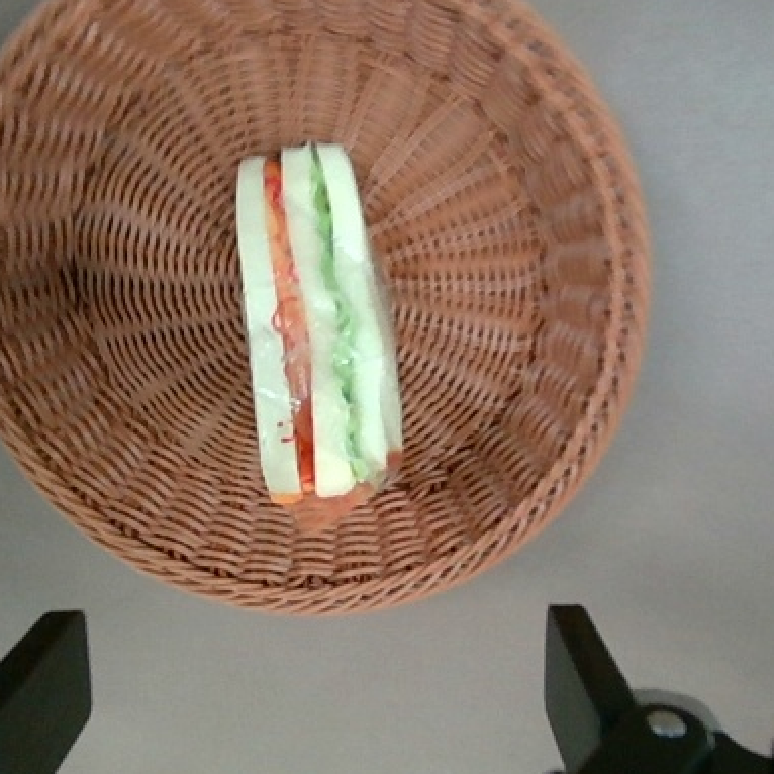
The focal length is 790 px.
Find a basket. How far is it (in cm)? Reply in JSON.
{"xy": [73, 429], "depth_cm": 36.4}
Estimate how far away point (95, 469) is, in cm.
36.5
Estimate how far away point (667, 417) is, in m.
0.388
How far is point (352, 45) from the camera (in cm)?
33.0
